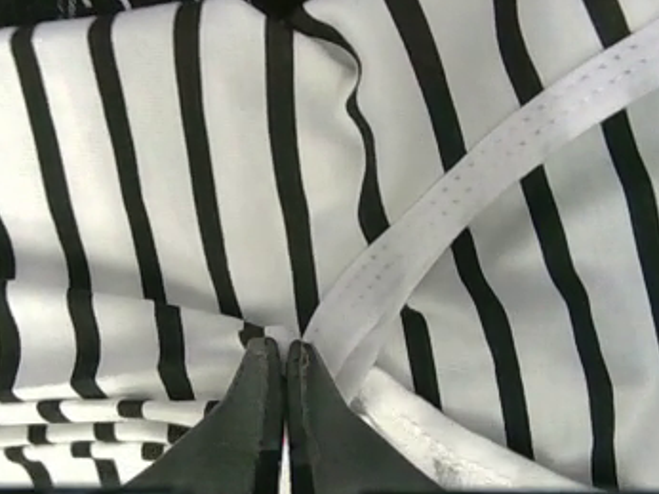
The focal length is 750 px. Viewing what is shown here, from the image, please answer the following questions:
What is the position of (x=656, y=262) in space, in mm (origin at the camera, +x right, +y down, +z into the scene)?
(69, 3, 161)

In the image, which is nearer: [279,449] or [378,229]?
[279,449]

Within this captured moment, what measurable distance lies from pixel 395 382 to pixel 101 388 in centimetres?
6.9

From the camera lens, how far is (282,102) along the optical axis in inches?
6.17

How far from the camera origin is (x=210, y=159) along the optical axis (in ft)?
0.528

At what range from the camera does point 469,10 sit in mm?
150

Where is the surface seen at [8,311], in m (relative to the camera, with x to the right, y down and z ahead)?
(-0.076, 0.015, 0.172)

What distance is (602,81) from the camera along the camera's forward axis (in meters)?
0.151

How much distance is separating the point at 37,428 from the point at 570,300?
0.131 meters

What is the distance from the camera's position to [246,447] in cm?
9.1

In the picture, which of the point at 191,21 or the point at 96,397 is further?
the point at 96,397

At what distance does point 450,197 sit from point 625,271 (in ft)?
0.137

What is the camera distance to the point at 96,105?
0.525ft

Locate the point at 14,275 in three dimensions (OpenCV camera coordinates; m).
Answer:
(-0.075, 0.007, 0.173)

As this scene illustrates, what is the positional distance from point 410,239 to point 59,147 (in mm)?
80

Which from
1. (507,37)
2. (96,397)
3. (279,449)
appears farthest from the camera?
(96,397)

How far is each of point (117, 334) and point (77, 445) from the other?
3.3 centimetres

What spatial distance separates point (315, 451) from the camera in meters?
0.090

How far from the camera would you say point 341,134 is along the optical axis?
6.20 inches

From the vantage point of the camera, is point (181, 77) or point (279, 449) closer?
point (279, 449)

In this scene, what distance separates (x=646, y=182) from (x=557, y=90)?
2.8 centimetres

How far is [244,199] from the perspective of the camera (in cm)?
16.2

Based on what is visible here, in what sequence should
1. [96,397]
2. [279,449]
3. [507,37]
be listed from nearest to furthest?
[279,449] < [507,37] < [96,397]
